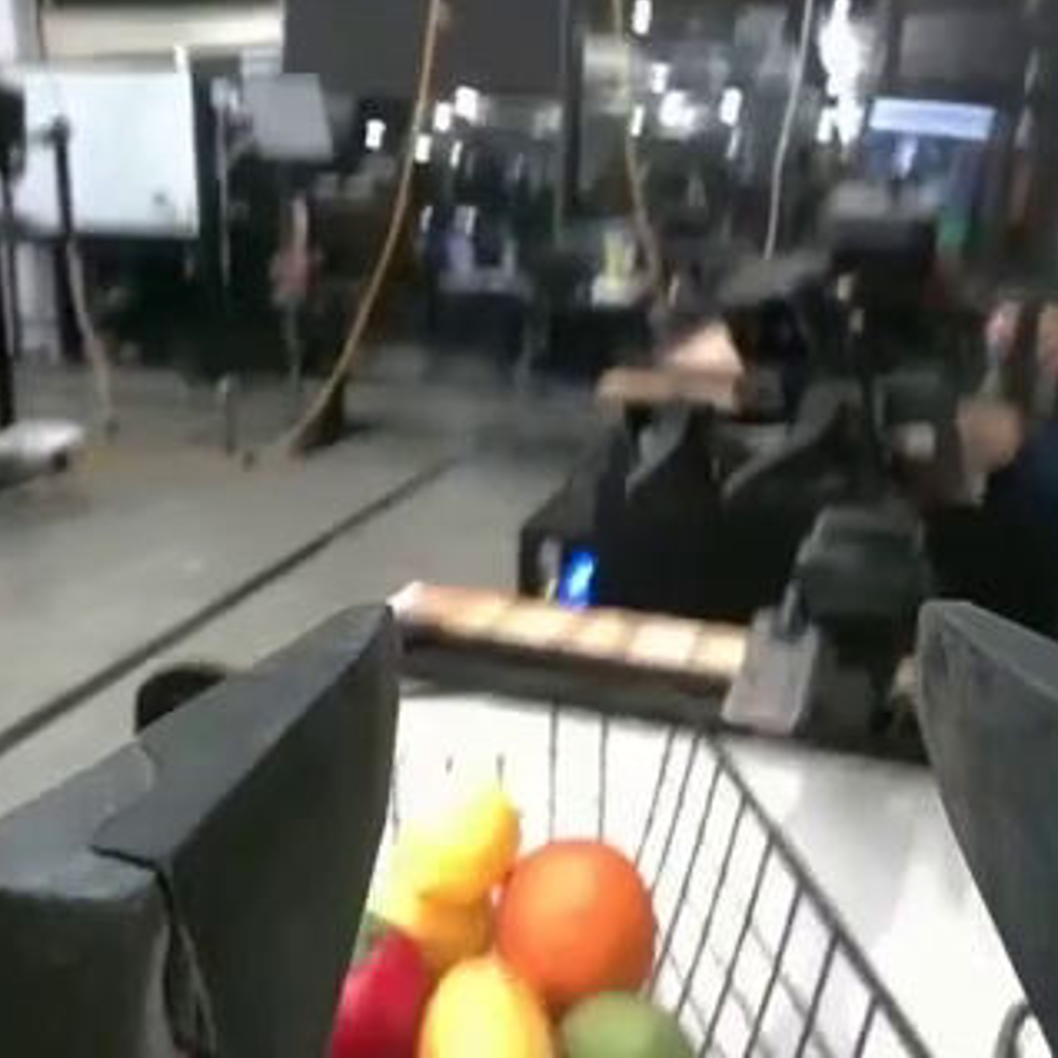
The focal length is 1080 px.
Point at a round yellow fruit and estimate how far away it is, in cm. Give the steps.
Pixel: (460, 846)
Edges: (405, 883), (517, 825)
Apparent size = sqrt((517 - 405)**2 + (883 - 825)**2) = 126 px
True size ~ 5.4 cm
Distance from the camera = focal length * true size / apparent size = 1080 * 5.4 / 126 = 46.3 cm
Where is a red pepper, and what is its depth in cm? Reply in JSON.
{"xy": [387, 989], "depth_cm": 42.0}
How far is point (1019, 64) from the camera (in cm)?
413.0
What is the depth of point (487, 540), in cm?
390.3
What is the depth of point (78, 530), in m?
3.80
